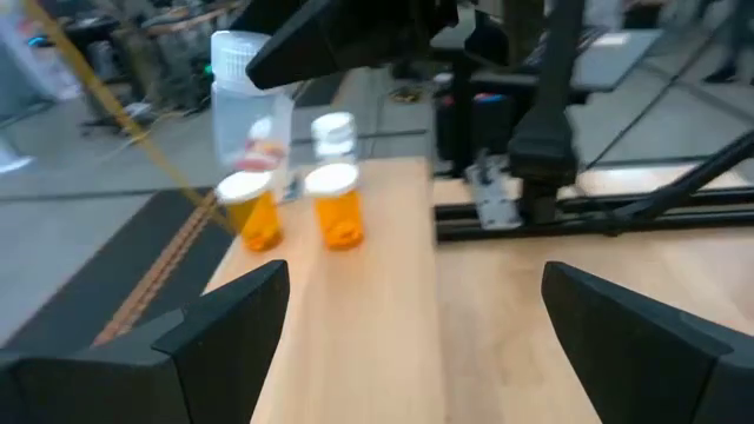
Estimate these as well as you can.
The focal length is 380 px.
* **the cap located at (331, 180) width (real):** 4.5 centimetres
